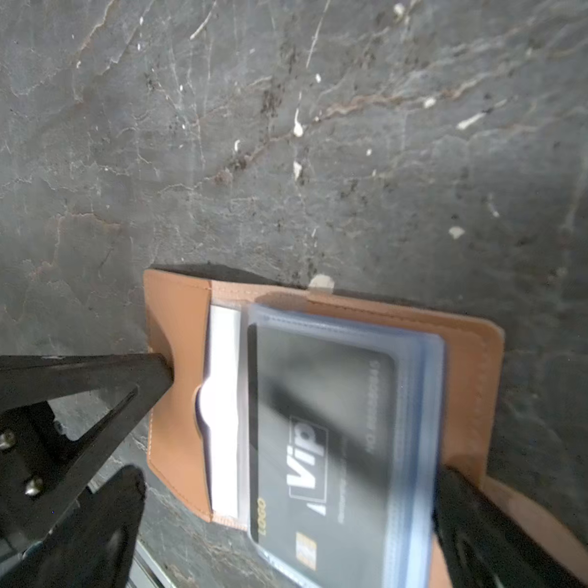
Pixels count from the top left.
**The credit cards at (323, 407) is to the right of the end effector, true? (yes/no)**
yes

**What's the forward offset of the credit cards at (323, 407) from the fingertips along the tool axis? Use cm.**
1.6 cm

